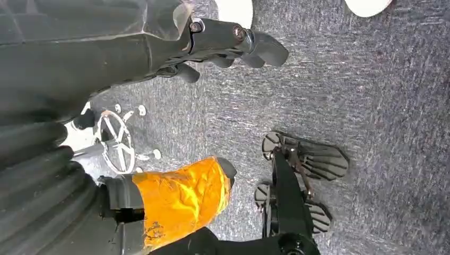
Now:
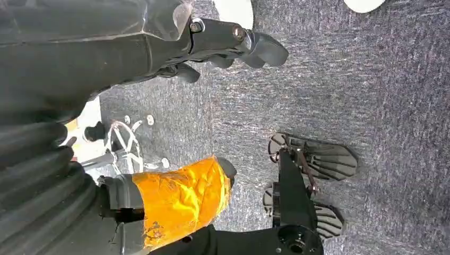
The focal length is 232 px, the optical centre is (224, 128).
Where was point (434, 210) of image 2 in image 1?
[417, 211]
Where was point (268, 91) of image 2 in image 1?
[264, 88]
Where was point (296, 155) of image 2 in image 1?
[290, 155]
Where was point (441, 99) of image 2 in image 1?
[433, 108]
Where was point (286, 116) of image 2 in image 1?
[281, 115]
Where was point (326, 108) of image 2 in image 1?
[321, 110]
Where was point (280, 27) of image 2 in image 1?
[280, 25]
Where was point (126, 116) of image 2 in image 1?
[116, 105]
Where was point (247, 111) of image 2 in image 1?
[242, 107]
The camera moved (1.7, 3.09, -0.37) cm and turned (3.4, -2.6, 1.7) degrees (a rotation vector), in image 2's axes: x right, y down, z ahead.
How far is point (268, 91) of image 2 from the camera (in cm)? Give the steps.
In image 1: (264, 88)
Lens distortion: small
Corrected for the turn = (264, 88) rotated by (-3.4, 2.6, -1.7) degrees = (274, 100)
Disparity in y = 100 - 91 = 9 px, too small to triangulate
Depth: about 68.9 cm
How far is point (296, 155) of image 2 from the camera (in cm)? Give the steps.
In image 1: (290, 155)
Lens distortion: small
Corrected for the turn = (290, 155) rotated by (-3.4, 2.6, -1.7) degrees = (303, 167)
Disparity in y = 167 - 155 = 12 px
Pixels from centre = 167 - 128 = 39 px
Depth = (focal length * move down - pixels from centre * move ahead) / disparity = (232 * 3.09 - 39 * (-0.37)) / 12 = (716.88 - (-14.43)) / 12 = 731.31 / 12 = 60.9 cm
